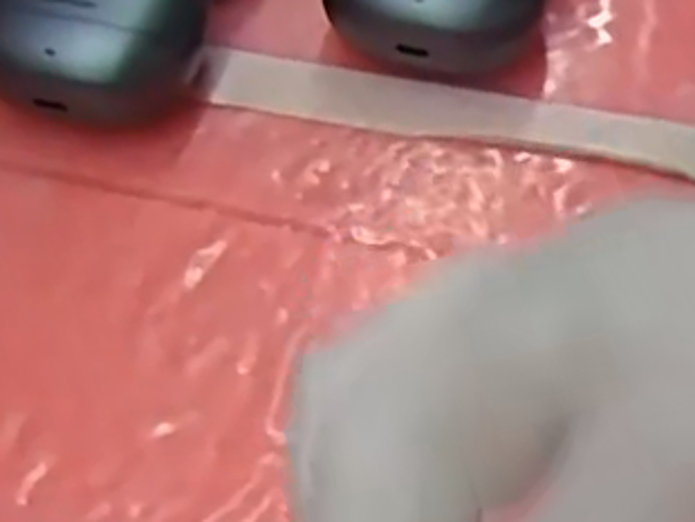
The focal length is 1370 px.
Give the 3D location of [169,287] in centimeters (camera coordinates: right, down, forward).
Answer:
(-4.1, 0.6, 31.8)

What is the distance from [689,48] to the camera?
358 mm

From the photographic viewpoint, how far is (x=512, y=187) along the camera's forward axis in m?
0.330

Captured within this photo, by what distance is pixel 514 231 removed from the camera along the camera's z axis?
325 mm

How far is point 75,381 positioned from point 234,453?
0.041 meters

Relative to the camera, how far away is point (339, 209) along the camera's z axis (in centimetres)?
33.1

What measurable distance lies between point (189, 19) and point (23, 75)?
44 mm

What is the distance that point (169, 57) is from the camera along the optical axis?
0.337 m

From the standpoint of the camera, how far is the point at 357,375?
0.165 metres

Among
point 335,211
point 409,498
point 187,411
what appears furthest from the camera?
point 335,211

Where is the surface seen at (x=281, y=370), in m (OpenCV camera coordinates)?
(-0.014, 0.024, 0.304)

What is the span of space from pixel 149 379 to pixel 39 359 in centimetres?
2.6

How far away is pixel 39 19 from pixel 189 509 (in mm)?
124

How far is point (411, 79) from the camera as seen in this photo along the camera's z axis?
0.355m

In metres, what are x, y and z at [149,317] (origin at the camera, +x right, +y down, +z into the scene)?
(-0.045, 0.013, 0.316)

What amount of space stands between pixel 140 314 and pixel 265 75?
7.7cm

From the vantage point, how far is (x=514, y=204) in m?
0.327

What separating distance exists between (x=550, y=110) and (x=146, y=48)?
0.102 m

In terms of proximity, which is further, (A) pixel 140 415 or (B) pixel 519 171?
(B) pixel 519 171

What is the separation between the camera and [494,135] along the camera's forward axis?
1.126 feet

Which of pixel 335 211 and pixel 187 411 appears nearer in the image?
pixel 187 411

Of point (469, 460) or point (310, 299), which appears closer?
point (469, 460)

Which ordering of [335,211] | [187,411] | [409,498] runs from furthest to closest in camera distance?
[335,211], [187,411], [409,498]
